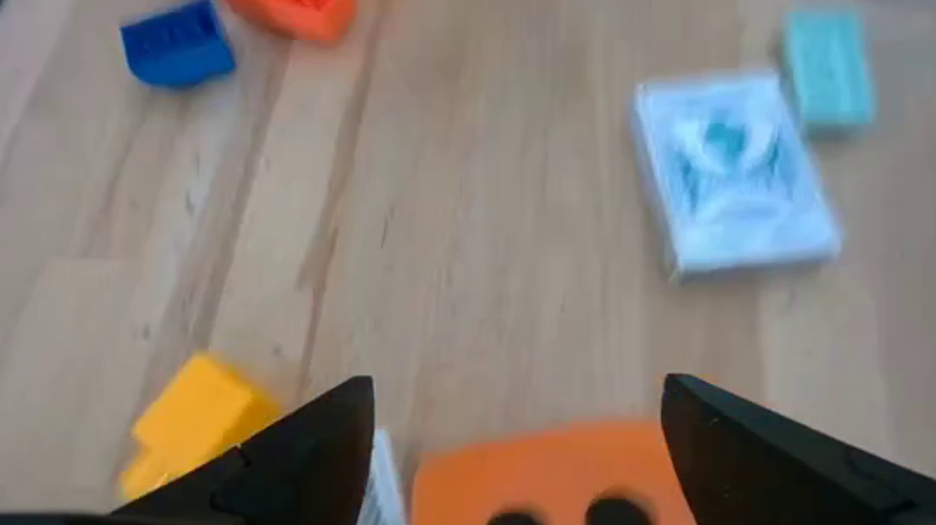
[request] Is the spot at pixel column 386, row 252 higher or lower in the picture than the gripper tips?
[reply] higher
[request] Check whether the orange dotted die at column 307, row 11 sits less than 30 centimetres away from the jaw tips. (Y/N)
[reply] Y
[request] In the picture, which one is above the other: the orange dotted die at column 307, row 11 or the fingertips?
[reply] the orange dotted die at column 307, row 11
